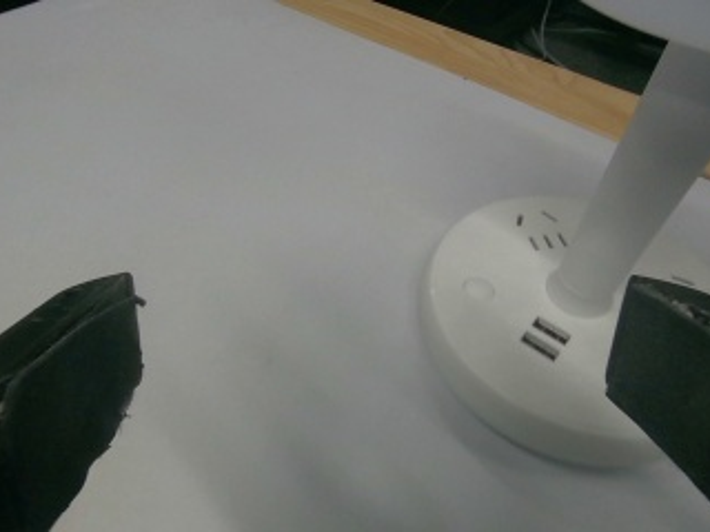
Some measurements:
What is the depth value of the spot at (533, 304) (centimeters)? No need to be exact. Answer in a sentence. The depth of the spot at (533, 304) is 19 centimeters.
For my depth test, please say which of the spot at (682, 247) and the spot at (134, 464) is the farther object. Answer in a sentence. In terms of distance to the camera, between the spot at (682, 247) and the spot at (134, 464) the larger belongs to the spot at (682, 247).
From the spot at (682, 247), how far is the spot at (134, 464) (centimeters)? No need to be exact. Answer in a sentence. The segment joining the spot at (682, 247) and the spot at (134, 464) has a length of 24 centimeters.
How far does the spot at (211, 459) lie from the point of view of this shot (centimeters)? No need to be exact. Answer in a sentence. The spot at (211, 459) has a depth from the camera of 18 centimeters.
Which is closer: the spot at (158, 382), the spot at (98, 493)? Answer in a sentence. From the camera's viewpoint, the closer of the spot at (158, 382) and the spot at (98, 493) is the spot at (98, 493).
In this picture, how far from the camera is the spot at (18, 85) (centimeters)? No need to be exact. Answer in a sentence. Seen from the camera, the spot at (18, 85) lies at a depth of 35 centimeters.
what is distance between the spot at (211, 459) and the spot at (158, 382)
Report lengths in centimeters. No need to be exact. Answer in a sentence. A string stretched from the spot at (211, 459) to the spot at (158, 382) would measure 4 centimeters.
